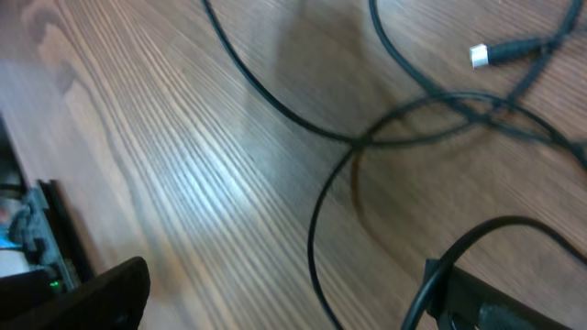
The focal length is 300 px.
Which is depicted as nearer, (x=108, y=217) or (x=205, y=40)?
(x=205, y=40)

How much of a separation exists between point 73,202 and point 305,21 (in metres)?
0.339

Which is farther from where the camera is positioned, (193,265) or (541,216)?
(193,265)

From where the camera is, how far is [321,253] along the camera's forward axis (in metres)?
0.195

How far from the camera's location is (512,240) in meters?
0.146

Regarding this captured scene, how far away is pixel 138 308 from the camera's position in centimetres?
8.9

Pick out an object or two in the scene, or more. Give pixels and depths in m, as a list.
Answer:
- whitish-silver plug [481,56]: 0.157 m

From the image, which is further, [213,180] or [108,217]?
[108,217]

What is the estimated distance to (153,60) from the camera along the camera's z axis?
294mm

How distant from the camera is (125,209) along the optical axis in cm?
30.2

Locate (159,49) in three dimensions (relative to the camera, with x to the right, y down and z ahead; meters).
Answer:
(-0.129, -0.112, 0.291)

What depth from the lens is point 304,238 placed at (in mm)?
202

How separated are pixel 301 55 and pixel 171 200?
170mm

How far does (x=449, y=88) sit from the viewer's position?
0.538 feet

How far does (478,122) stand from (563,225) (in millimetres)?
61

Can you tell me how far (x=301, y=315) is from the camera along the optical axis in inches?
7.85

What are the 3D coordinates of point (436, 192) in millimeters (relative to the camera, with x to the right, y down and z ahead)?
(81, 16, 164)

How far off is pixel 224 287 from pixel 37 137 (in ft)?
1.231
